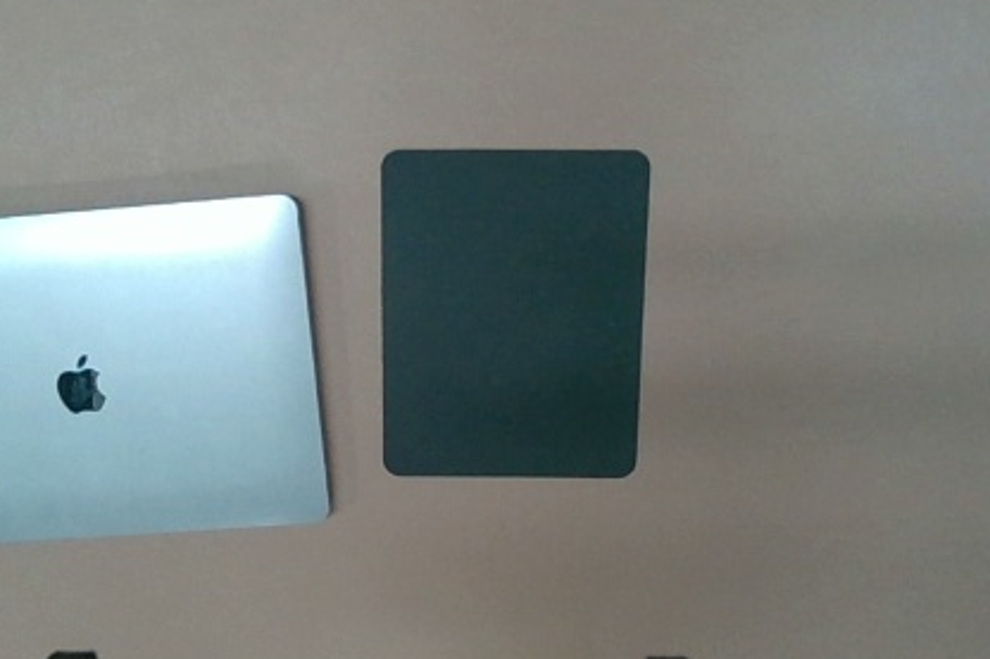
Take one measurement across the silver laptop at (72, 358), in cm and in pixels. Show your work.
Actual span ≈ 20.9 cm
Opposite edges: (60, 215), (87, 535)
Apparent span = √((87 - 60)² + (535 - 215)²) = 321 px
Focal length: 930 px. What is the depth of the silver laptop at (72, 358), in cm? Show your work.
Distance = focal length × actual span / apparent span = 930 × 20.9 / 321 = 60.6 cm
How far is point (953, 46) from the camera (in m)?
0.548
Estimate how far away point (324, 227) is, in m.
0.572
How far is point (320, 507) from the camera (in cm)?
60.1
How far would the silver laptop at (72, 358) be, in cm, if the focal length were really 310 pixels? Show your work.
Distance = focal length × actual span / apparent span = 310 × 20.9 / 321 = 20.2 cm
